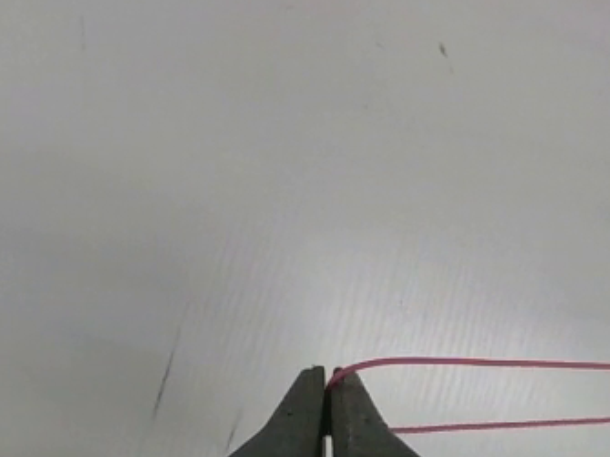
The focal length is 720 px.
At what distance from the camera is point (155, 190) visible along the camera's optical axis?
37.2 cm

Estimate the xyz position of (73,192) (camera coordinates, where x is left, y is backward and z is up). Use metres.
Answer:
(0.120, -0.370, 0.018)

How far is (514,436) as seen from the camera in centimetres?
36.7

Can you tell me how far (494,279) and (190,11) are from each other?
21.1 cm

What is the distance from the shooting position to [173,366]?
363 mm

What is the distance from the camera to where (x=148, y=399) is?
36.1cm

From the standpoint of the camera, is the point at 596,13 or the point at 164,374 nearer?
the point at 164,374

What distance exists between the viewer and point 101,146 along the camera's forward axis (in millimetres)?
373

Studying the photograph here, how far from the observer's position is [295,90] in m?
0.38

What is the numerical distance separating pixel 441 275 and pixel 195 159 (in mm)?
141

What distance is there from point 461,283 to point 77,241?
0.655 ft

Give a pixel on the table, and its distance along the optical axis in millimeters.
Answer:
[295,73], 383 millimeters

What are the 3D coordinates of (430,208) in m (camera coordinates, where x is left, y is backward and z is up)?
(-0.063, -0.378, 0.010)

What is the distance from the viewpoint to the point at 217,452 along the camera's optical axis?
359 mm

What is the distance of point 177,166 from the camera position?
37.4cm

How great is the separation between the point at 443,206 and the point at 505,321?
0.227 feet
